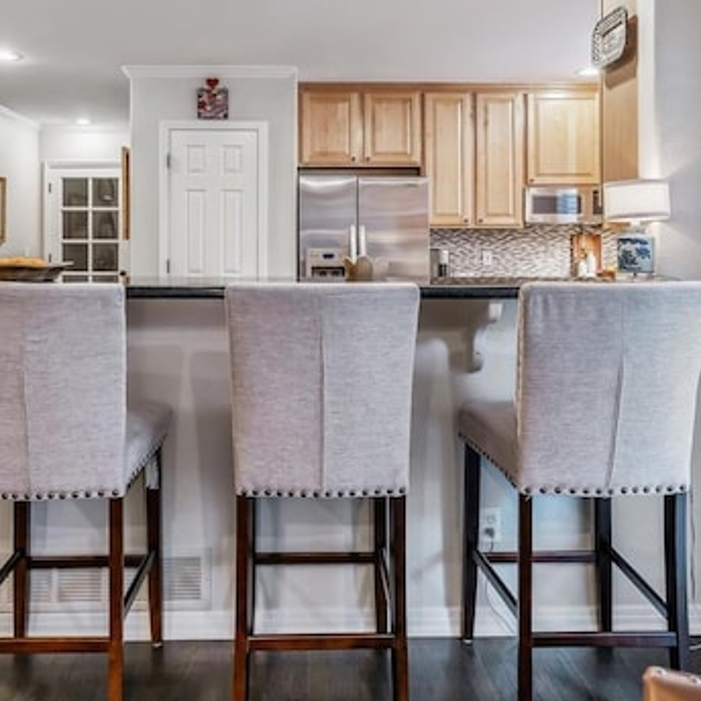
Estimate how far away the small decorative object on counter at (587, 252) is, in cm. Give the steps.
Edge pixels: (586, 230), (586, 279)
Actual span ≈ 36.7 cm
Apparent span = 279 − 230 = 49 px
Focal length ≈ 630 px
Distance from the camera = focal length × actual span / apparent span = 630 × 36.7 / 49 = 471.9 cm
